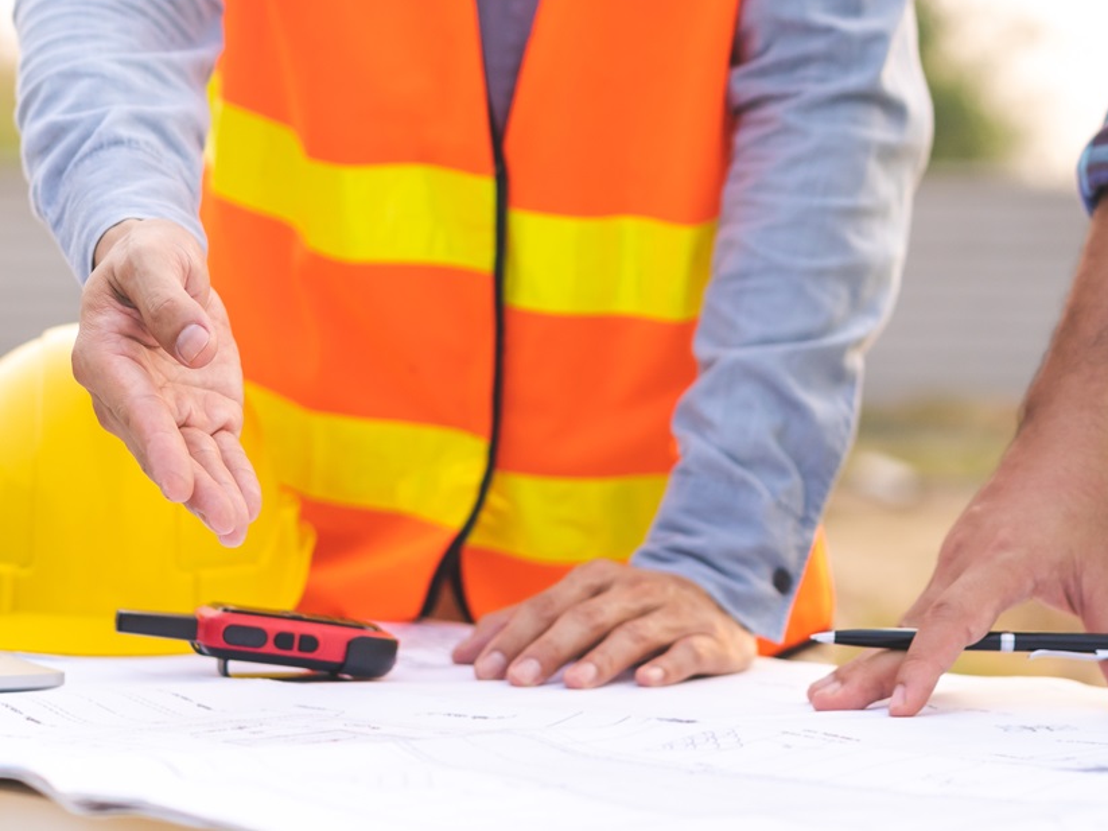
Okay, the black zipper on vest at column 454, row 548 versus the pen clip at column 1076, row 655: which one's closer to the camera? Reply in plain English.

Measured from the camera, the closer of the black zipper on vest at column 454, row 548 and the pen clip at column 1076, row 655 is the pen clip.

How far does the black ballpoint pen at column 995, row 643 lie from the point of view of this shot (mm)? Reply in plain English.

The depth of the black ballpoint pen at column 995, row 643 is 997 mm.

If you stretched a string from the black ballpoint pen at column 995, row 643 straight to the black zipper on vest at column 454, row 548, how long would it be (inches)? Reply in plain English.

The black zipper on vest at column 454, row 548 lies at a distance from the black ballpoint pen at column 995, row 643 of about 13.4 in.

